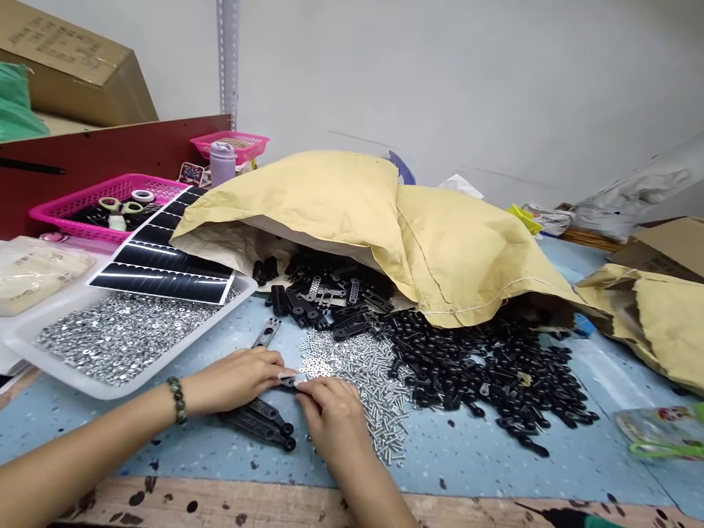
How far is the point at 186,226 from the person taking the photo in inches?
12.69

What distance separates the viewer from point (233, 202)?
0.380 metres

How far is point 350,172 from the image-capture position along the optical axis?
0.573 metres

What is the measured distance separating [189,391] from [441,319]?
42.4cm

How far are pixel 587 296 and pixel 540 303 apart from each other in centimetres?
35.5

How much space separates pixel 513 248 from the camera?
0.576 m

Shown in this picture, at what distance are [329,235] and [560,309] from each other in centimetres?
68.0

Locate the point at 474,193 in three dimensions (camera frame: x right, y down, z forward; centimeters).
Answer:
(59.0, -45.8, 122.9)

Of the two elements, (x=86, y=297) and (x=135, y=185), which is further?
(x=135, y=185)

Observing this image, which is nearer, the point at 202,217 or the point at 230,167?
the point at 202,217

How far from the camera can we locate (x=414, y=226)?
67.6cm

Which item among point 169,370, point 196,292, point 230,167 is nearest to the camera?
point 169,370

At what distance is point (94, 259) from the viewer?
0.330 metres

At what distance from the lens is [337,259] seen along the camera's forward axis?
1.754 ft

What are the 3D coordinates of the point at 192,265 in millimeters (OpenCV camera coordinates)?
(-274, 3, 363)

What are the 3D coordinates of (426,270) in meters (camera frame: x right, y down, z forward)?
(0.170, 0.020, 0.576)

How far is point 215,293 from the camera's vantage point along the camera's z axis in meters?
0.351

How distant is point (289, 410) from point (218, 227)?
1.294 ft

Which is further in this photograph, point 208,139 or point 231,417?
point 208,139

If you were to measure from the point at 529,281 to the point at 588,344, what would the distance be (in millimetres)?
408

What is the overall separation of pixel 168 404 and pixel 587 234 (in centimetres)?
262.9

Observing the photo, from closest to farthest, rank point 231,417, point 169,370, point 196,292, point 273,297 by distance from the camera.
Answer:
point 231,417 → point 169,370 → point 196,292 → point 273,297

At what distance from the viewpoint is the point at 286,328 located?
15.54 inches
